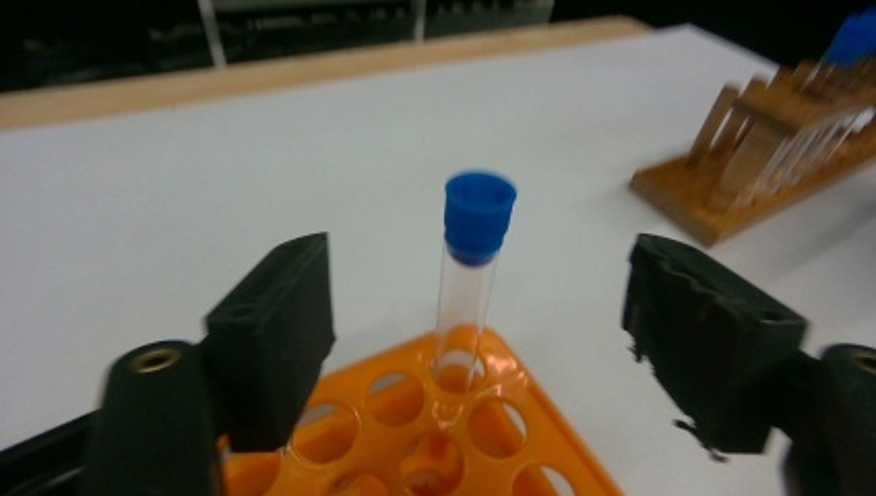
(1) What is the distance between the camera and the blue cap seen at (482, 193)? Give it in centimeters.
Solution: 10.6 centimeters.
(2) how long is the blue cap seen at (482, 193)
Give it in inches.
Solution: 0.9 inches.
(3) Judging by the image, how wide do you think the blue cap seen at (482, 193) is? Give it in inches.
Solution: 0.6 inches.
